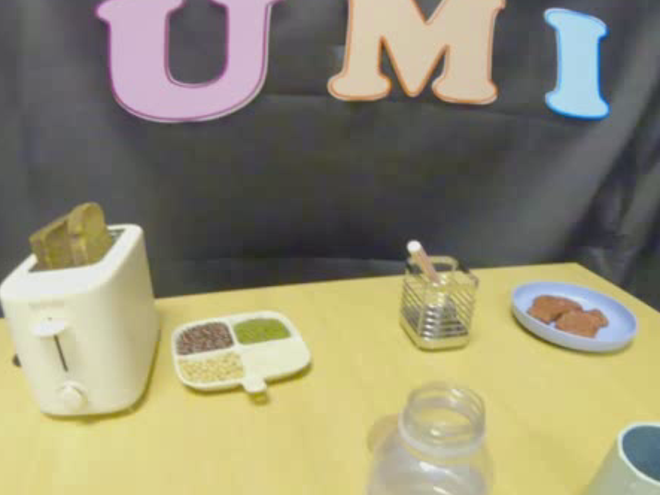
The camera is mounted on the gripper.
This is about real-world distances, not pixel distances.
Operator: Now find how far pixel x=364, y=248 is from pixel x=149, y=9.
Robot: roughly 61.1 cm
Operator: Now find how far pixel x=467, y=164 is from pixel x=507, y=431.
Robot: roughly 60.1 cm
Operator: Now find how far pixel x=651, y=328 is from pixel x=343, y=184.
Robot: roughly 56.8 cm
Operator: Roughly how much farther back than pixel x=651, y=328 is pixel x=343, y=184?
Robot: roughly 20.2 cm
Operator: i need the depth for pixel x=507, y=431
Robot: roughly 40.1 cm
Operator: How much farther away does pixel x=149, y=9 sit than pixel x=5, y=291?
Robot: roughly 28.9 cm
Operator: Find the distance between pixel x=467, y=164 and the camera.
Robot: roughly 86.6 cm
